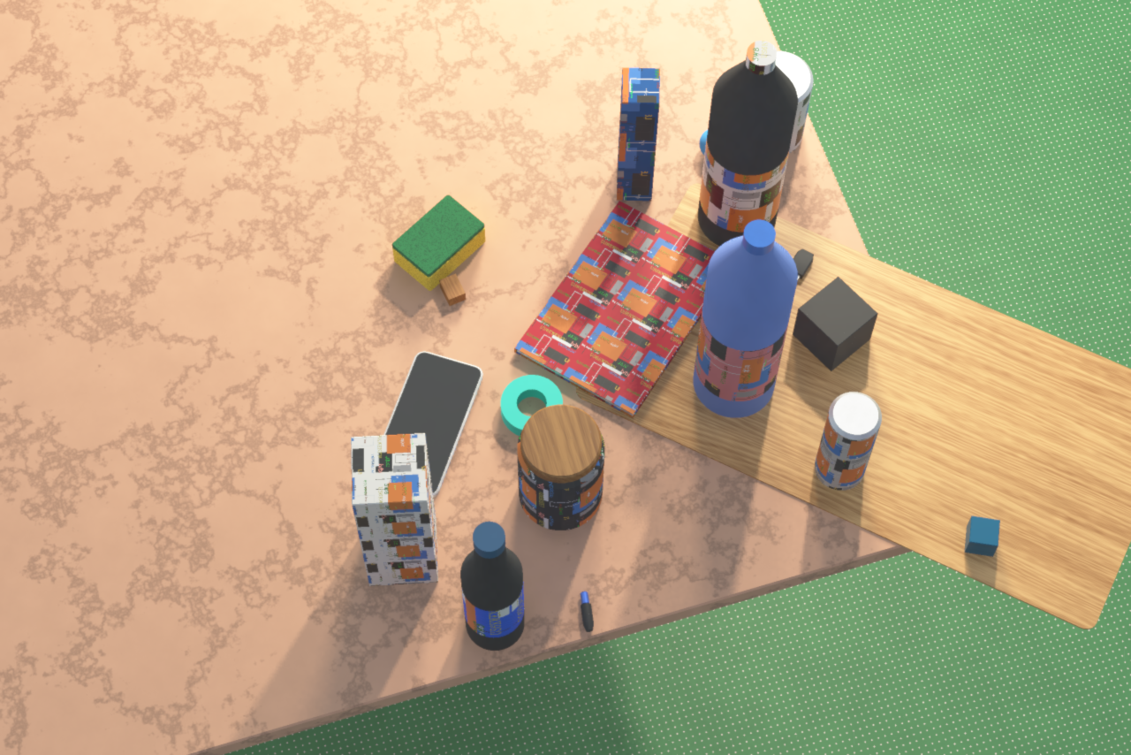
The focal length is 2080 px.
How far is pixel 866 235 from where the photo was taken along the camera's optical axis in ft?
11.04

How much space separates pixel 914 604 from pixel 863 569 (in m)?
0.09

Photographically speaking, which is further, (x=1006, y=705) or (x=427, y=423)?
(x=1006, y=705)

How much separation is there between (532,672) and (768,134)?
1.18 metres

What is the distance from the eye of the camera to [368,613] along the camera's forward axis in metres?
2.12

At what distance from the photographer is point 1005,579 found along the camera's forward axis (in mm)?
2137

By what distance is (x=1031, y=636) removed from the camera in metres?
3.06

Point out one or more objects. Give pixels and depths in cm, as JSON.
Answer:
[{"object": "sponge", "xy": [438, 242], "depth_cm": 227.1}, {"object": "jar", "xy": [560, 467], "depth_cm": 204.7}]

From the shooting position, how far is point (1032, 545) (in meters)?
2.15

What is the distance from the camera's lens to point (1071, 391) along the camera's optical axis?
223.4 centimetres

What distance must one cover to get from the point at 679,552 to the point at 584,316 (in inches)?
11.24

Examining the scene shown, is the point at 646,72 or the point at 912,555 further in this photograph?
the point at 912,555

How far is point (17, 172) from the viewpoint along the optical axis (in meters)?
2.35

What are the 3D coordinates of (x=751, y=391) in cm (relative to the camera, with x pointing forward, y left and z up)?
(216.3, -19.3, -1.4)

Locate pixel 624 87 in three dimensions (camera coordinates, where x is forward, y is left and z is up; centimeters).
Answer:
(217.5, -6.1, 30.3)

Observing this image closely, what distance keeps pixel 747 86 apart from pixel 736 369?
0.28 metres

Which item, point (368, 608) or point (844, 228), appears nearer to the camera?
point (368, 608)

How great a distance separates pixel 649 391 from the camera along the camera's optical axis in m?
2.23
